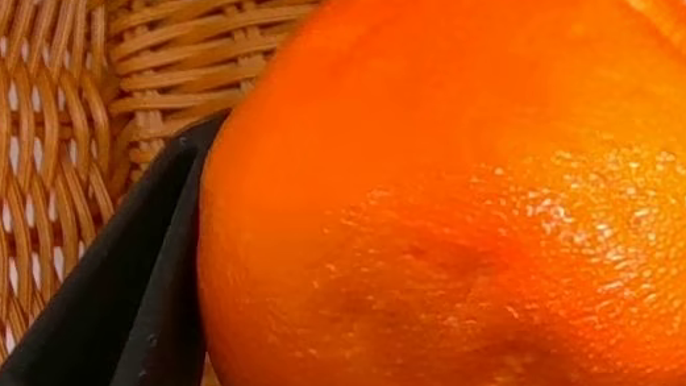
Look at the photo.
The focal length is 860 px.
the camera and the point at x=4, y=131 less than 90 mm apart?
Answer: no
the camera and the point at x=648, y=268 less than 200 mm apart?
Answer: yes
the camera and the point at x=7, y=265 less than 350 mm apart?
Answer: yes
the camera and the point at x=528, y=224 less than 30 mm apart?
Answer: no
